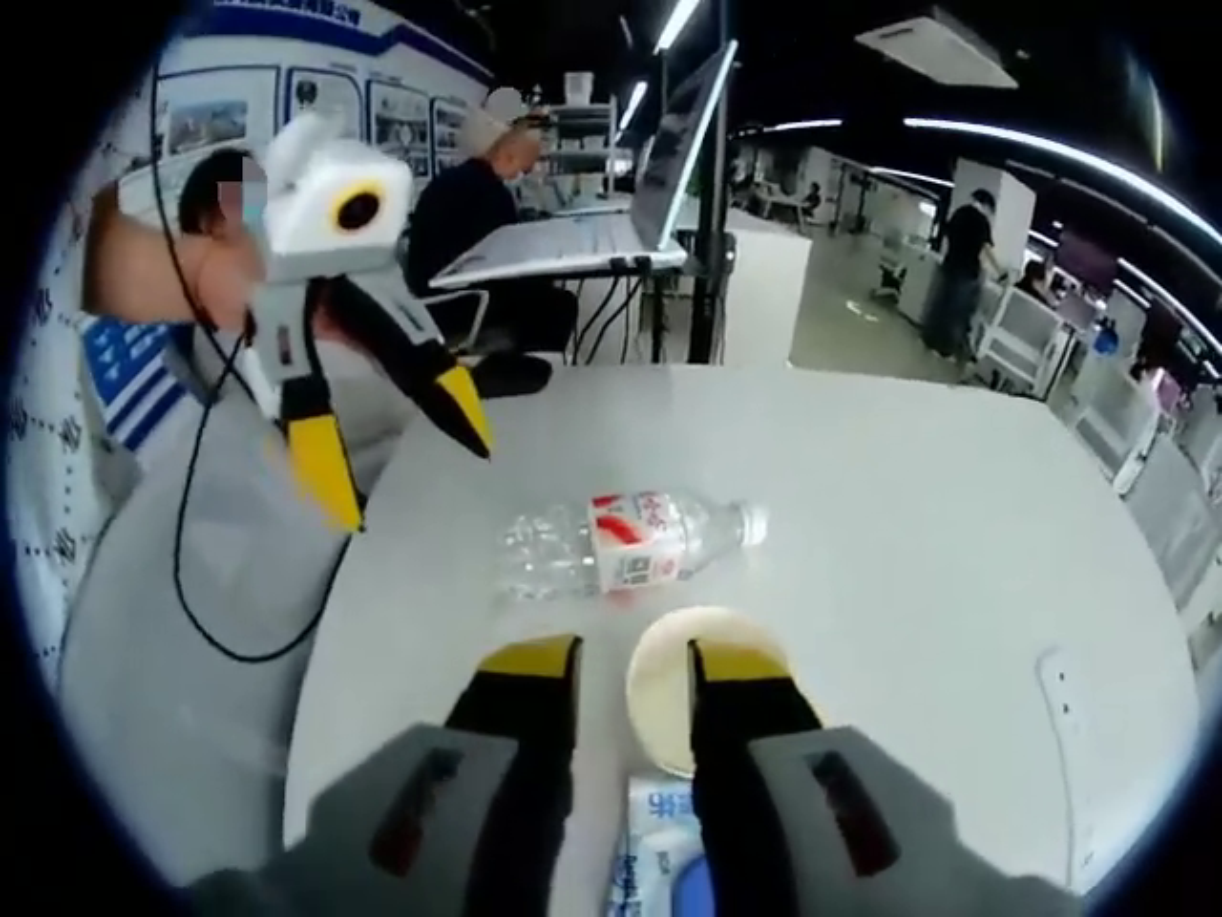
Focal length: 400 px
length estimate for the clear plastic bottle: 17.6 cm.
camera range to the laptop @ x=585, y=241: 41.2 cm.
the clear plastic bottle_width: 5.7 cm.
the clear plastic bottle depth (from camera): 22.3 cm.
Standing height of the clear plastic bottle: 5.6 cm.
